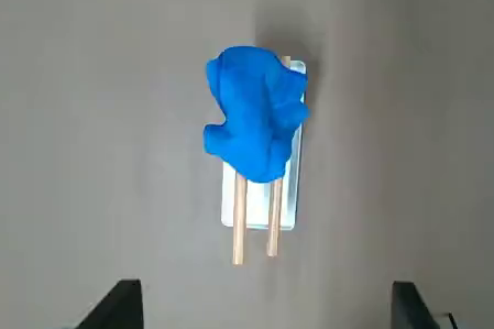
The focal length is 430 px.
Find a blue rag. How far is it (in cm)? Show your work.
Pixel: (258, 94)
Edges: (253, 180), (259, 49)
Apparent size = sqrt((259 - 253)^2 + (180 - 49)^2) = 131 px
Real size: about 13.5 cm
Depth = focal length * real size / apparent size = 430 * 13.5 / 131 = 44.3 cm
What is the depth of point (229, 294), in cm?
63.7
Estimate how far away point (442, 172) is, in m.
0.609
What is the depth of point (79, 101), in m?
0.599
